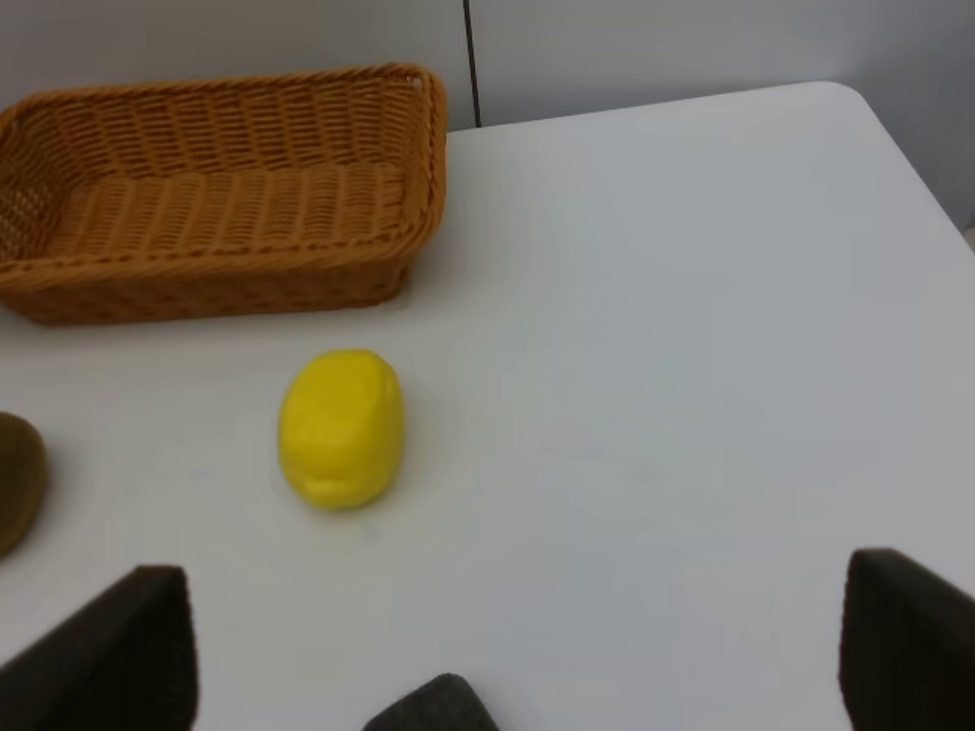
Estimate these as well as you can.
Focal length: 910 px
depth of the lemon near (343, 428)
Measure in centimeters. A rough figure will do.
42 cm.
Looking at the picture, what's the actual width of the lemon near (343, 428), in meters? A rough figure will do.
0.06 m.
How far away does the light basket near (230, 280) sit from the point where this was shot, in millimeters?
515 mm.
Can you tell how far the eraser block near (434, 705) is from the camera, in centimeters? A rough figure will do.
37 cm.
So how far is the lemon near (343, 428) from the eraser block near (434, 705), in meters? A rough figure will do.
0.13 m.
